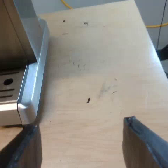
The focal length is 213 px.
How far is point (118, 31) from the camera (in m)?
0.581
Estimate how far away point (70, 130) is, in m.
0.390
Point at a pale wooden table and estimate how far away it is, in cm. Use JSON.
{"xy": [102, 70], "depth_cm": 48.7}
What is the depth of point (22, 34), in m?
0.416
